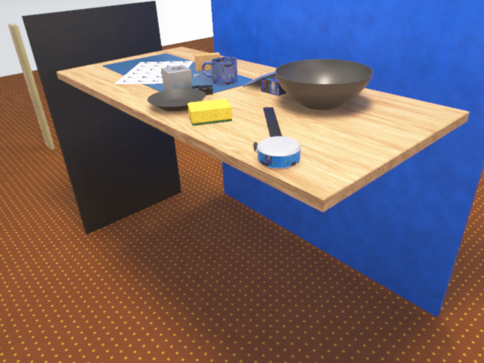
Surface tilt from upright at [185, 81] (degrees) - 0 deg
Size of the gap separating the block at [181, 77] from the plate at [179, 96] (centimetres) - 1.5 centimetres
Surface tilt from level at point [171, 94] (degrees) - 32 deg
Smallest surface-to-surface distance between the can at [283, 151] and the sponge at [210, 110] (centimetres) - 19.9 centimetres
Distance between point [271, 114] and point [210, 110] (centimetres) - 15.5 centimetres
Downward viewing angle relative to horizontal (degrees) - 30 deg
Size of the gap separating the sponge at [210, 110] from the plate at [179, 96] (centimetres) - 2.1 centimetres
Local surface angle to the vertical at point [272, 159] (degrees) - 0 deg
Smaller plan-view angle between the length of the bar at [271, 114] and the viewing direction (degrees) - 1 deg
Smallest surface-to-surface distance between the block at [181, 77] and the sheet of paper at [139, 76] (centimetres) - 4.7 centimetres
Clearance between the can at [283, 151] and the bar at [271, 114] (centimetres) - 4.0 centimetres
